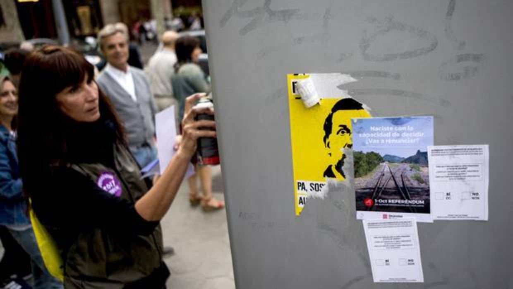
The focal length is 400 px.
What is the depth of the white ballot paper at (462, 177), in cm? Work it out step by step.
Opposite edges: (458, 144), (458, 220)
Physical span ≈ 16.3 cm
Span in pixels = 220 - 144 = 76 px
Distance from the camera = focal length · physical span / span in pixels = 400 · 16.3 / 76 = 85.8 cm
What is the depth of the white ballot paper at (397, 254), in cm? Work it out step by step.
Opposite edges: (392, 218), (392, 282)
Physical span ≈ 15.3 cm
Span in pixels = 282 - 218 = 64 px
Distance from the camera = focal length · physical span / span in pixels = 400 · 15.3 / 64 = 95.6 cm
